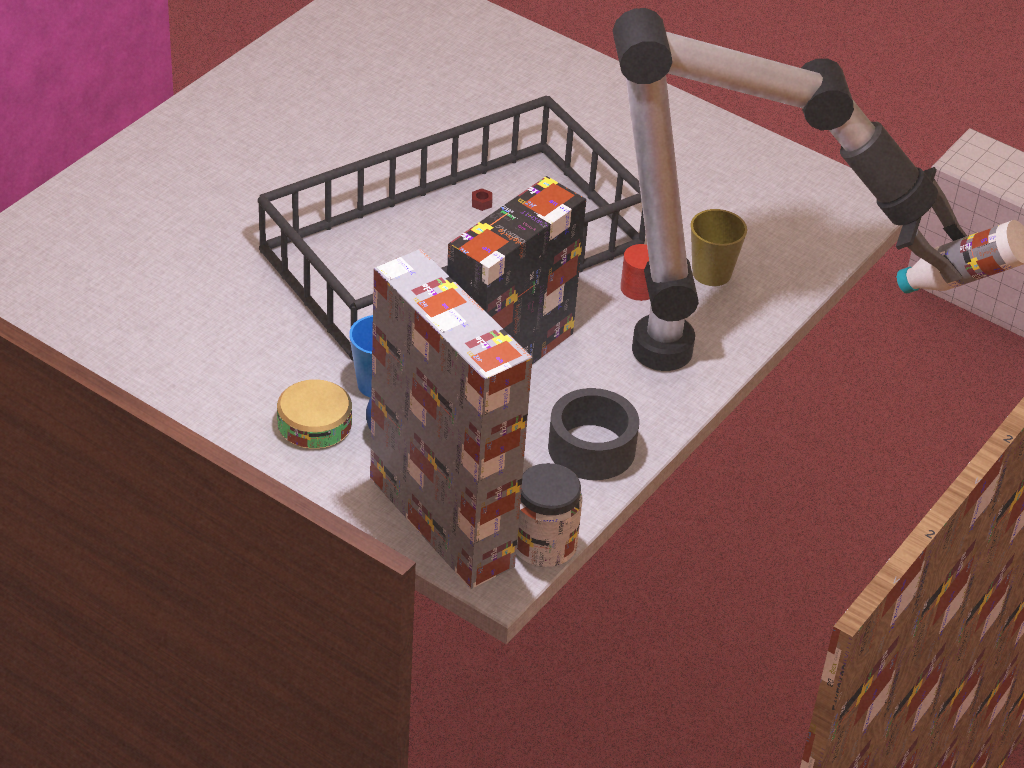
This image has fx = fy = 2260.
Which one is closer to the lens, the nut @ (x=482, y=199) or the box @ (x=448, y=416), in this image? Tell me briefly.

The box is the nearer one.

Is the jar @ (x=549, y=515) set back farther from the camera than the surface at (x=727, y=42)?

nope

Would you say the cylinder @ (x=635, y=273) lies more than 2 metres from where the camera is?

yep

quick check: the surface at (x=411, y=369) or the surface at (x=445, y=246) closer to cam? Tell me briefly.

The surface at (x=411, y=369) is closest.

